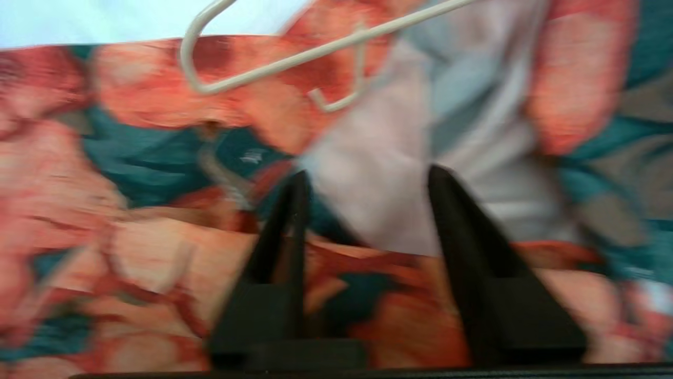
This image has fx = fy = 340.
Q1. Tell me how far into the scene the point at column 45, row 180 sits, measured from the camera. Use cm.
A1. 16.4 cm.

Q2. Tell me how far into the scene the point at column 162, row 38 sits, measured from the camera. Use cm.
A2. 18.8 cm.

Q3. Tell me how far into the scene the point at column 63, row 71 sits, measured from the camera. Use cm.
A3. 17.8 cm.

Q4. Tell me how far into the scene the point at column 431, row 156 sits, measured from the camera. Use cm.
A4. 15.8 cm.

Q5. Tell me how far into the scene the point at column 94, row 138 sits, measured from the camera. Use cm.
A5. 17.1 cm.

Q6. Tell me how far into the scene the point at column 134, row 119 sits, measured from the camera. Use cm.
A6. 17.4 cm.

